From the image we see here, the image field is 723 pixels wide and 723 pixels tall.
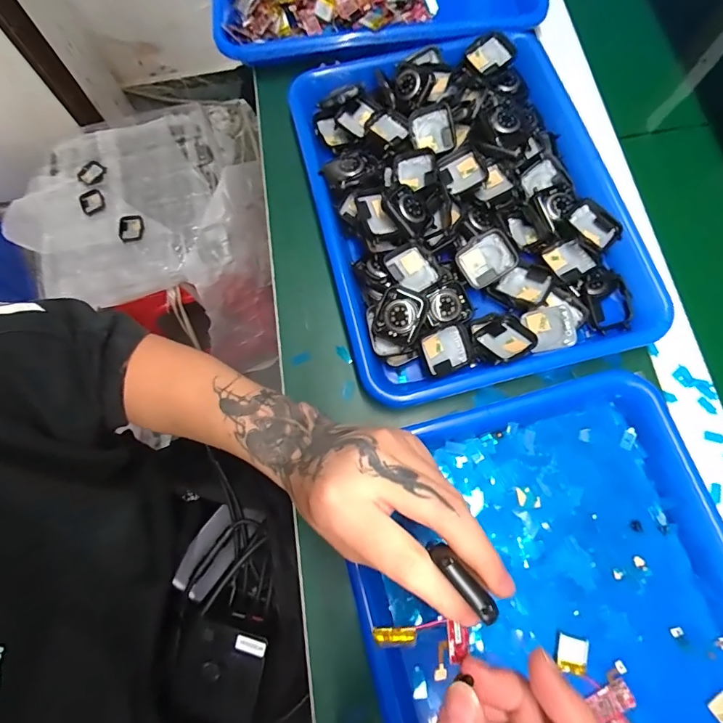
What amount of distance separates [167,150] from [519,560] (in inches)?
32.43

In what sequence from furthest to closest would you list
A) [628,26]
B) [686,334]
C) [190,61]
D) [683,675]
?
1. [190,61]
2. [628,26]
3. [686,334]
4. [683,675]

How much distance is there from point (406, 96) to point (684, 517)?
0.41 metres

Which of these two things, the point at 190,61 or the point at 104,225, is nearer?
the point at 104,225

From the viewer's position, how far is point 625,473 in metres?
0.31

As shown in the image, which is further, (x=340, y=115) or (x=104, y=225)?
(x=104, y=225)

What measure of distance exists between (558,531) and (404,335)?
0.18 metres

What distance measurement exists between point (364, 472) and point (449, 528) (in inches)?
1.75

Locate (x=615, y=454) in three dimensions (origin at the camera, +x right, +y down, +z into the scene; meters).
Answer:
(0.192, 0.071, 0.319)

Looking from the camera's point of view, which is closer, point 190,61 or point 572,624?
point 572,624

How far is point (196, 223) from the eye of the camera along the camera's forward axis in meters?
0.70

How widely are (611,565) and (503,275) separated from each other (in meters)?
0.23

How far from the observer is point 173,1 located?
1086 mm

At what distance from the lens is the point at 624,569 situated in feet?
0.97

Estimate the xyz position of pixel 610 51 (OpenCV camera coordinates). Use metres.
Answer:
(0.426, -0.532, 0.722)

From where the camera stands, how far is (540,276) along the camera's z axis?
13.49 inches

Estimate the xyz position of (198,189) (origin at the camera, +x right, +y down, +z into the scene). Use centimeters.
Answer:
(-28.6, -30.3, 74.0)

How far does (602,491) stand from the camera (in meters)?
0.31

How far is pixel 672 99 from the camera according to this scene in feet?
2.56

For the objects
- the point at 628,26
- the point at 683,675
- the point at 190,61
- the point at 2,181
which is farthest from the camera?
the point at 190,61

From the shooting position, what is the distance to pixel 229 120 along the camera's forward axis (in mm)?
1324

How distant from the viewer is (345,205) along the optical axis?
36.1cm

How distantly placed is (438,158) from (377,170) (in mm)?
53
